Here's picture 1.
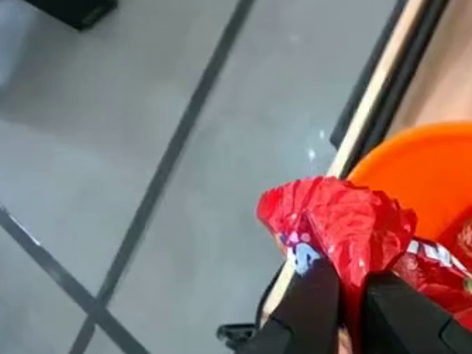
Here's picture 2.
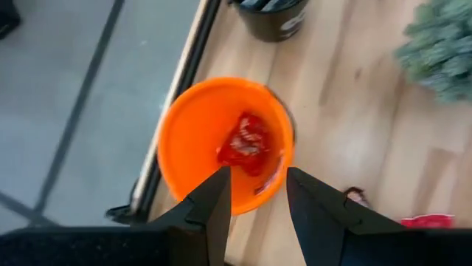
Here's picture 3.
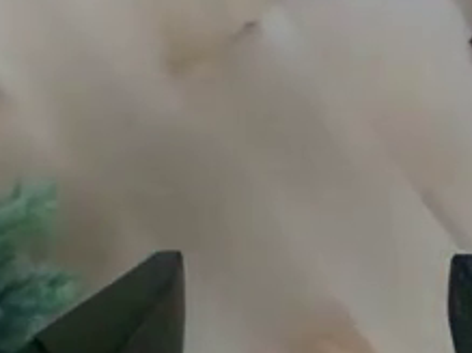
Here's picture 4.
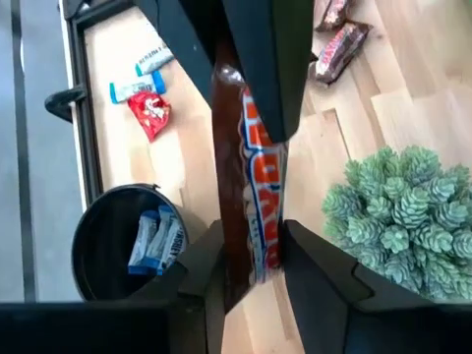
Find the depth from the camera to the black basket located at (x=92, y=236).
0.37m

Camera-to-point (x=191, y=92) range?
0.48m

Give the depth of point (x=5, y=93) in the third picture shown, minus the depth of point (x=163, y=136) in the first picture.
-1.65m

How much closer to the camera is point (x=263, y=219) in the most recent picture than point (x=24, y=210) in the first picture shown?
2.23m

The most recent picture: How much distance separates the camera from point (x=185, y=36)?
0.08m

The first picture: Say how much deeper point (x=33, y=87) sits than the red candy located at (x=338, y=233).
2.41m

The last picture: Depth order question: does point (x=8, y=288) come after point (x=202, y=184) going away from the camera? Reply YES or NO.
YES

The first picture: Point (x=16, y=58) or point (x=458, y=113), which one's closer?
Point (x=458, y=113)

